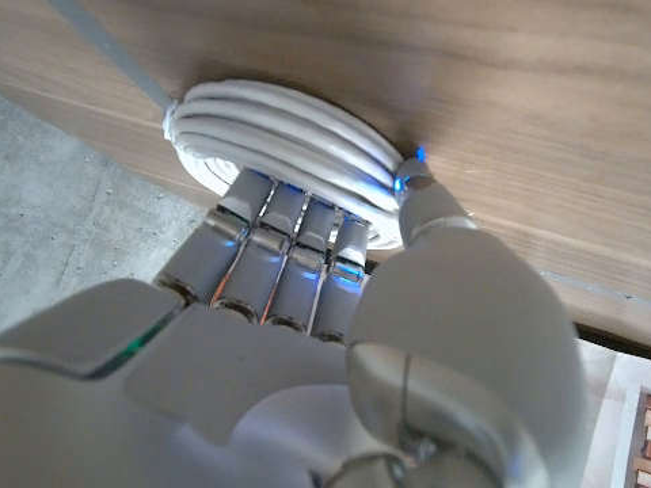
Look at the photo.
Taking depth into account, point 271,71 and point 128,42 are 0.072 m apart.
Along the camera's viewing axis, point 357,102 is 0.110 m out.
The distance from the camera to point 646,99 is 0.075 m.
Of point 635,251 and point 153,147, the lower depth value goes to point 635,251.
